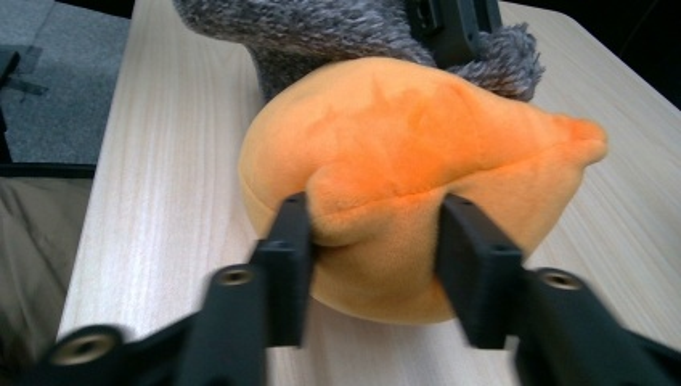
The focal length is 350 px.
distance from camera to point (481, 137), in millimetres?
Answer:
Around 92 mm.
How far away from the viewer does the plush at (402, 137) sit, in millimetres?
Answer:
Close to 92 mm.
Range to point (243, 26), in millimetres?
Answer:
Close to 141 mm.
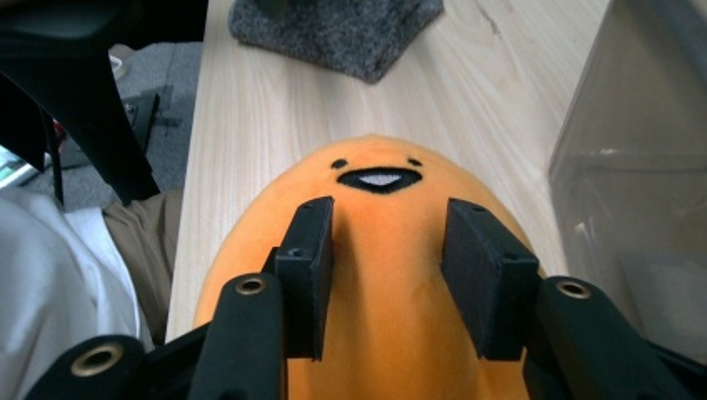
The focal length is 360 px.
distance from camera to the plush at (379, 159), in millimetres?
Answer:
Around 105 mm.
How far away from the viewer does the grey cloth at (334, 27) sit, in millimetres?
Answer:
Close to 292 mm.
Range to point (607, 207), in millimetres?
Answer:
Close to 154 mm.
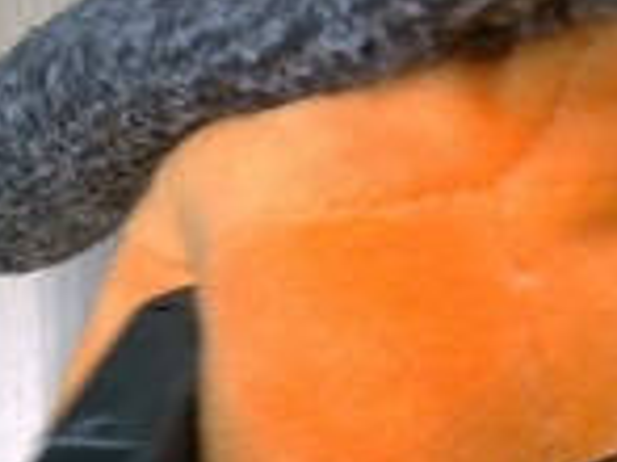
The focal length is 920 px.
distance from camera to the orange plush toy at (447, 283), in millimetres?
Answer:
Around 69 mm.
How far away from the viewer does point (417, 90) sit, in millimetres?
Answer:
Close to 73 mm.
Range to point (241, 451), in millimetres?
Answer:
Close to 74 mm.
